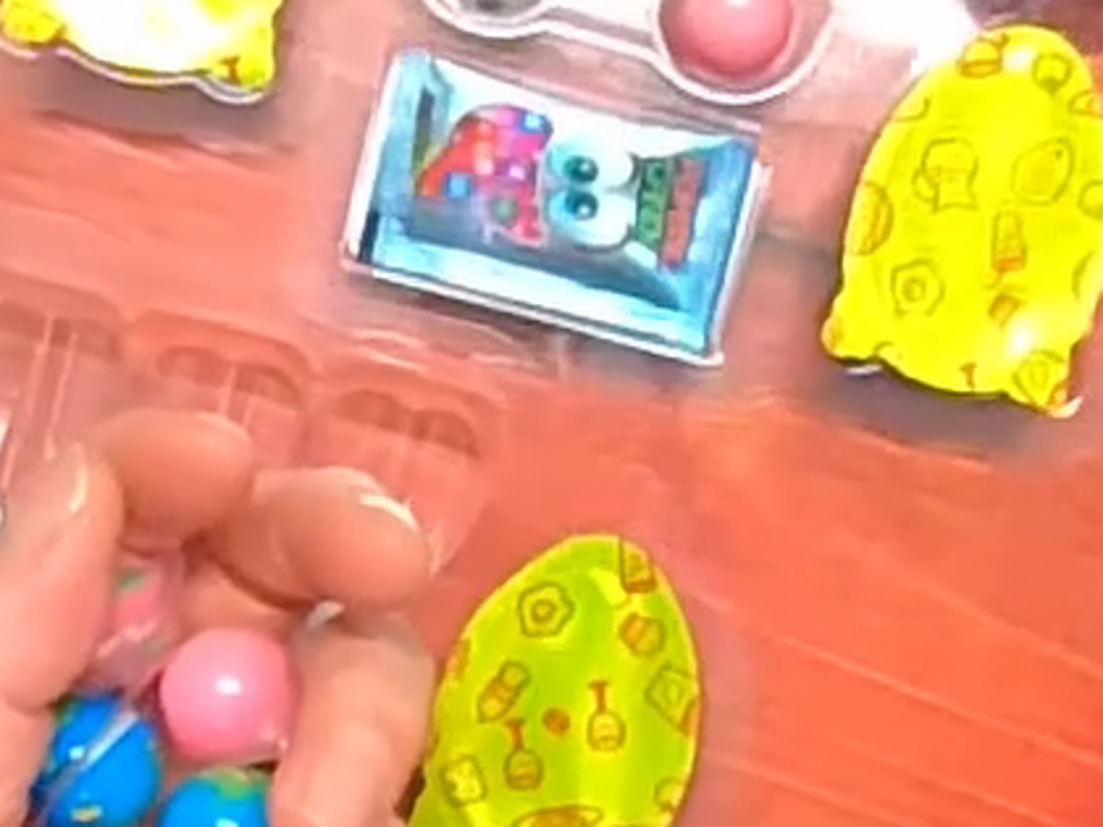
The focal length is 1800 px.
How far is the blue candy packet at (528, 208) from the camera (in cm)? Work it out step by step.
Opposite edges: (360, 159), (742, 264)
Physical size ≈ 5.9 cm
Size in pixels = √((742 − 360)² + (264 − 159)²) = 396 px
Depth = focal length × physical size ÷ size in pixels = 1800 × 5.9 ÷ 396 = 26.8 cm
